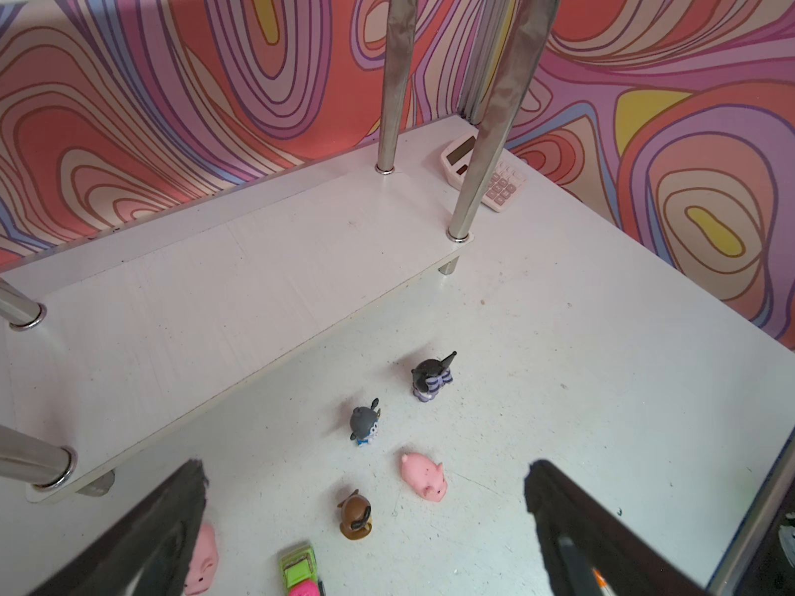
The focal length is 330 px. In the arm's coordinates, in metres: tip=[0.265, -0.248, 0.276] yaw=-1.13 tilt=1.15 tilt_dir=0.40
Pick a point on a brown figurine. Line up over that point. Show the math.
Brown figurine: pixel (354, 514)
Going straight down, the gripper lands at: (338, 549)
Error right in the image ≈ 0.012 m
Error up in the image ≈ 0.020 m
Image right, in the arm's axes = (cos(yaw), sin(yaw)) = (cos(-1.13), sin(-1.13)) = (0.427, -0.904)
Image up, in the arm's axes = (-sin(yaw), cos(yaw)) = (0.904, 0.427)
Move = error right * image right + error up * image up = 0.012 * (0.427, -0.904) + 0.020 * (0.904, 0.427) = (0.023, -0.002) m
New position = tip + move = (0.265, -0.248) + (0.023, -0.002) = (0.288, -0.250) m
Length of the move = sqrt(0.023^2 + (-0.002)^2) = 0.023 m
Lined up before the move (within 0.02 m)? 0.023 >= 0.02, so no
